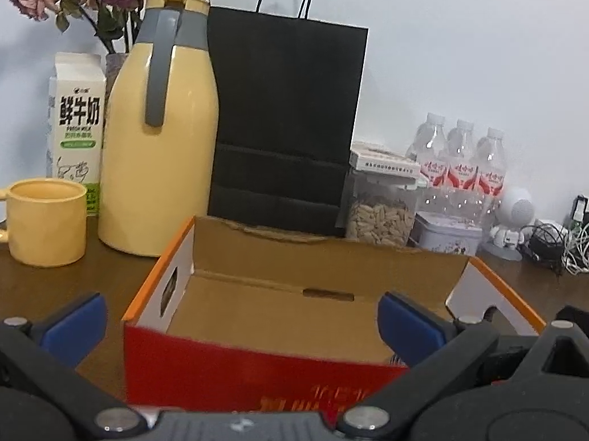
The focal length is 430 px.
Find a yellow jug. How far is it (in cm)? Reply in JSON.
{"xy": [161, 109], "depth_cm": 43.6}
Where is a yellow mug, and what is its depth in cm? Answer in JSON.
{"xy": [44, 209], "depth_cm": 40.9}
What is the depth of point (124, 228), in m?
0.49
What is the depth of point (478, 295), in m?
0.40
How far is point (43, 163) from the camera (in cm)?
74.6
